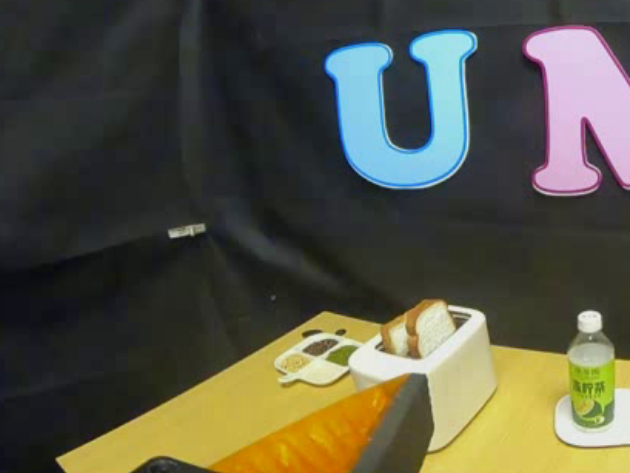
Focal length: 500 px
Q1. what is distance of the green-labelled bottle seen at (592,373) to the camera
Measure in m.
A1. Somewhere near 0.535 m.

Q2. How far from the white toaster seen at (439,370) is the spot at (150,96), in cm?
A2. roughly 108.3 cm

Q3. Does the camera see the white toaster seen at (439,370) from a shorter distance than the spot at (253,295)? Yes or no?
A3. Yes.

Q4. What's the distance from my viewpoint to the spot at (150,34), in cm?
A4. Its depth is about 124.9 cm.

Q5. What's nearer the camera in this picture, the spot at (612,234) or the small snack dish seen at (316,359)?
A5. The spot at (612,234) is nearer the lens.

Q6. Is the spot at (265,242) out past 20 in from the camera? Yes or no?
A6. Yes.

